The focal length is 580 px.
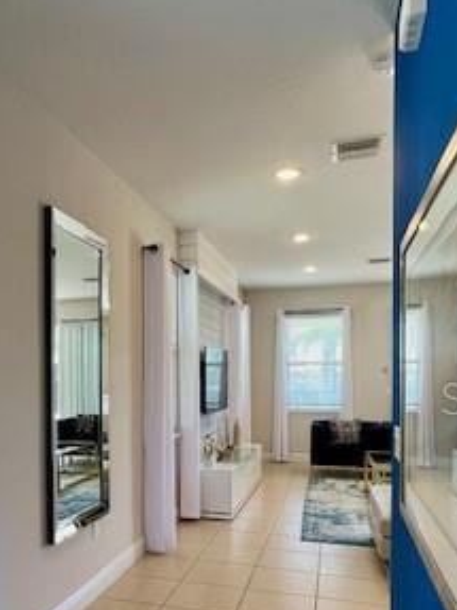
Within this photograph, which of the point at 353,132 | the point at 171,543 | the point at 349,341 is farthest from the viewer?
the point at 349,341

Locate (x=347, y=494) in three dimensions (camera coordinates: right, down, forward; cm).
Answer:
(125, 208, 635)

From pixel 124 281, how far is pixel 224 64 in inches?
62.8

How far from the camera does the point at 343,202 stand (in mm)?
4710

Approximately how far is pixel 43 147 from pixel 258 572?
2849 millimetres

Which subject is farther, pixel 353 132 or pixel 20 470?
pixel 353 132

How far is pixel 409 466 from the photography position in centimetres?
188

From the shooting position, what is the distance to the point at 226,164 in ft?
12.3

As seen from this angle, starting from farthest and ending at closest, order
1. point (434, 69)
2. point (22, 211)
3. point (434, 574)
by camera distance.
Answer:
point (22, 211) → point (434, 69) → point (434, 574)

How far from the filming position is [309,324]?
29.9 feet

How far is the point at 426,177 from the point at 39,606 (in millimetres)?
2339

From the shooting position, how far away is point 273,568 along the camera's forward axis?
12.4 ft

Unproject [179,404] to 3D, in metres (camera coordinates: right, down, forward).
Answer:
(-0.44, 0.89, 4.97)

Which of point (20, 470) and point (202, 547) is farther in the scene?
point (202, 547)

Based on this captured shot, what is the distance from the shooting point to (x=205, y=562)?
3840mm

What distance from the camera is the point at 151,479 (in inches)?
158

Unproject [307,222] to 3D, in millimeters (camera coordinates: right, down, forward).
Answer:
(603, -637, 5227)

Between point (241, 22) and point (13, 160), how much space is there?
105cm

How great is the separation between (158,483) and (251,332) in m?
5.32

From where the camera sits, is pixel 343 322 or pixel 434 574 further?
pixel 343 322

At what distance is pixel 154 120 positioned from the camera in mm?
3064

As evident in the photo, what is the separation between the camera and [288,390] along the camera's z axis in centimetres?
899

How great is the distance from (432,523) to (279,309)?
306 inches
